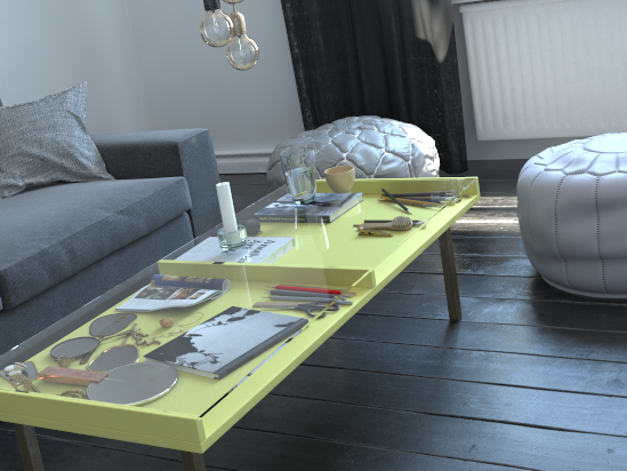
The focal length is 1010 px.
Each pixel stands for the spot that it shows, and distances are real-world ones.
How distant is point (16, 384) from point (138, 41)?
6.97 metres

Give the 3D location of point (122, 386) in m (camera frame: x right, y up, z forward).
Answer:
(-2.08, -1.65, 10.92)

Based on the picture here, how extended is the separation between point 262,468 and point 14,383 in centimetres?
944

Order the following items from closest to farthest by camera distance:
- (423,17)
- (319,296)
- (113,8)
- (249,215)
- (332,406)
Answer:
(332,406) < (423,17) < (113,8) < (319,296) < (249,215)

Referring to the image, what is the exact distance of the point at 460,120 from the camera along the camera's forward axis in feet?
14.1

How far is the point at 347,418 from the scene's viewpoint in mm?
2454

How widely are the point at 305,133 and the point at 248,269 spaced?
711 centimetres

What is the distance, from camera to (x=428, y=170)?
12.5 ft

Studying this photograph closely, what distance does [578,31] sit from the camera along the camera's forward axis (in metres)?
4.09

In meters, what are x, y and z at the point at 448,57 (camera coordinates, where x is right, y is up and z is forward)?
(0.56, 0.74, 4.20)

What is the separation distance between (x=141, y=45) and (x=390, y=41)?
1.48 metres

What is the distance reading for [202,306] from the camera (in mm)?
11108

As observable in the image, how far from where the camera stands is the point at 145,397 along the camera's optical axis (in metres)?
10.8

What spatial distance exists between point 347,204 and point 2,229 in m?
7.97

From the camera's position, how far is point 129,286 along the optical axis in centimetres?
1199

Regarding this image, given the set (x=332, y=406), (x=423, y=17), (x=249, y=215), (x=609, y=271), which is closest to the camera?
(x=332, y=406)

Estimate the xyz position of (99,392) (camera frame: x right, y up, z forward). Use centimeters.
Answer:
(-233, -171, 1093)

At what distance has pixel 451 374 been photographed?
260 centimetres

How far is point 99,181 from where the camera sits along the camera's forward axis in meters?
3.68

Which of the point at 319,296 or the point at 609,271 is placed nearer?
the point at 609,271

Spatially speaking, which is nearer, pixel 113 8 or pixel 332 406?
pixel 332 406

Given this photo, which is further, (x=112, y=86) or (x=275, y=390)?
(x=112, y=86)

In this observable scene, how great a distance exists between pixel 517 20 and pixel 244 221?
8249mm
